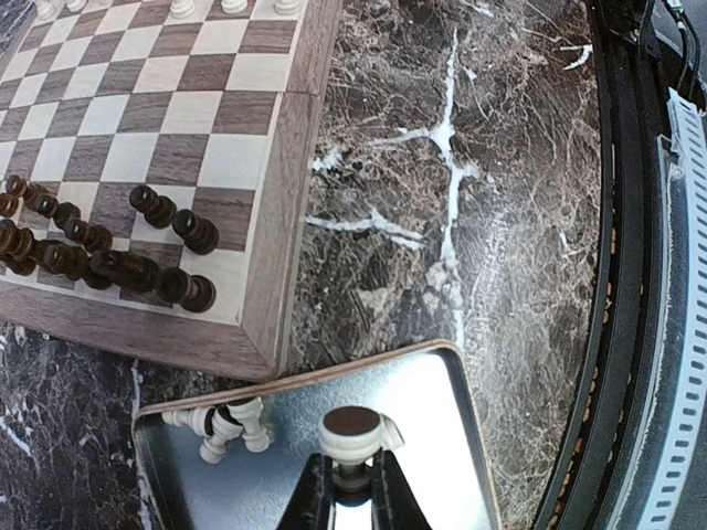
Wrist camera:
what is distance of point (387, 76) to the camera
8.5 inches

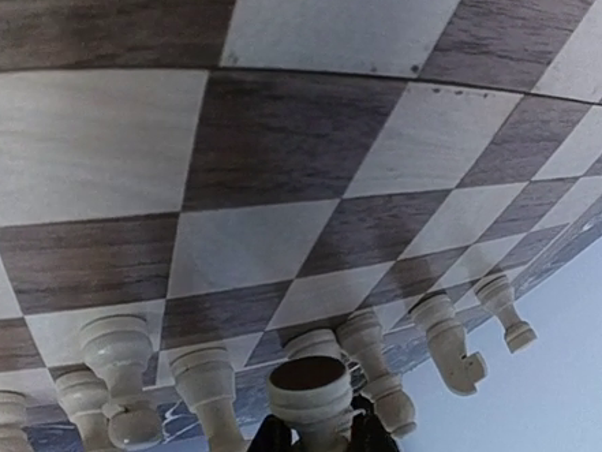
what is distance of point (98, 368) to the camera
3.6 inches

